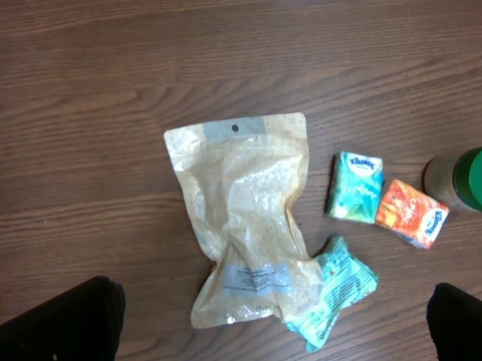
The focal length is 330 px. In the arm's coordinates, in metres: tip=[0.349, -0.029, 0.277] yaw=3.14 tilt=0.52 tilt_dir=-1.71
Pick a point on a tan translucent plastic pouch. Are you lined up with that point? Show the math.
Tan translucent plastic pouch: at (239, 156)
Going straight down, the gripper lands at: (253, 228)
Gap right in the picture ≈ -0.015 m
Gap up in the picture ≈ 0.074 m
Picture right, in the arm's axes = (cos(yaw), sin(yaw)) = (cos(3.14), sin(3.14)) = (-1.000, 0.002)
Picture up, in the arm's axes = (-sin(yaw), cos(yaw)) = (-0.002, -1.000)
Move = gap right × picture right + gap up × picture up = -0.015 × (-1.000, 0.002) + 0.074 × (-0.002, -1.000) = (0.015, -0.074) m
Target = tip + move = (0.349, -0.029) + (0.015, -0.074) = (0.364, -0.103) m
Length of the move = √(0.015² + (-0.074)²) = 0.076 m
Lined up (within 0.02 m)? 0.076 ≥ 0.02, so no
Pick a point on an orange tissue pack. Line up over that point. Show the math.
Orange tissue pack: at (411, 214)
Going straight down, the gripper lands at: (253, 228)
Gap right in the picture ≈ 0.180 m
Gap up in the picture ≈ 0.015 m
Picture right, in the arm's axes = (cos(yaw), sin(yaw)) = (cos(3.14), sin(3.14)) = (-1.000, 0.002)
Picture up, in the arm's axes = (-sin(yaw), cos(yaw)) = (-0.002, -1.000)
Move = gap right × picture right + gap up × picture up = 0.180 × (-1.000, 0.002) + 0.015 × (-0.002, -1.000) = (-0.180, -0.015) m
Target = tip + move = (0.349, -0.029) + (-0.180, -0.015) = (0.169, -0.044) m
Length of the move = √((-0.180)² + (-0.015)²) = 0.181 m
Lined up before moving (within 0.02 m)? 0.181 ≥ 0.02, so no
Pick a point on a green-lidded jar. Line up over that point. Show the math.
Green-lidded jar: at (478, 179)
Going straight down, the gripper lands at: (253, 228)
Gap right in the picture ≈ 0.216 m
Gap up in the picture ≈ 0.050 m
Picture right, in the arm's axes = (cos(yaw), sin(yaw)) = (cos(3.14), sin(3.14)) = (-1.000, 0.002)
Picture up, in the arm's axes = (-sin(yaw), cos(yaw)) = (-0.002, -1.000)
Move = gap right × picture right + gap up × picture up = 0.216 × (-1.000, 0.002) + 0.050 × (-0.002, -1.000) = (-0.216, -0.050) m
Target = tip + move = (0.349, -0.029) + (-0.216, -0.050) = (0.133, -0.079) m
Length of the move = √((-0.216)² + (-0.050)²) = 0.222 m
Lined up before moving (within 0.02 m)? 0.222 ≥ 0.02, so no
